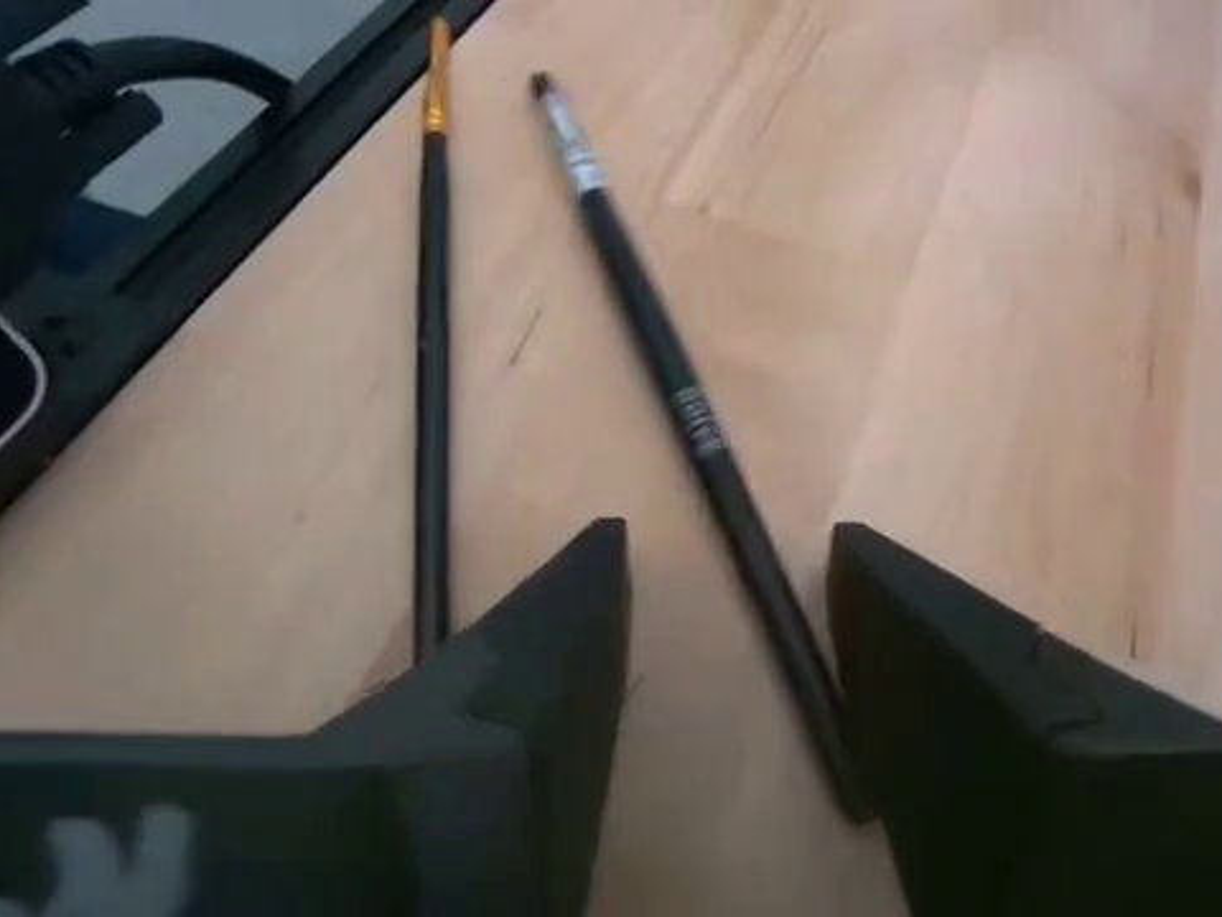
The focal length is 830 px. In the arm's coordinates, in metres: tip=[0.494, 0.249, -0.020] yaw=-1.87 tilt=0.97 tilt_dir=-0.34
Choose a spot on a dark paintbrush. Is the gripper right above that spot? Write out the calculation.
Dark paintbrush: at (696, 421)
Spot straight below the gripper: (743, 602)
Error right in the picture: about -0.008 m
Error up in the picture: about 0.016 m
Picture right, in the arm's axes = (cos(yaw), sin(yaw)) = (cos(-1.87), sin(-1.87)) = (-0.295, -0.956)
Picture up, in the arm's axes = (-sin(yaw), cos(yaw)) = (0.956, -0.295)
Move = error right * picture right + error up * picture up = -0.008 * (-0.295, -0.956) + 0.016 * (0.956, -0.295) = (0.018, 0.003) m
Goal = tip + move = (0.494, 0.249) + (0.018, 0.003) = (0.512, 0.252) m
Length of the move = sqrt(0.018^2 + 0.003^2) = 0.018 m
Lined up (within 0.02 m)? 0.018 < 0.02, so yes
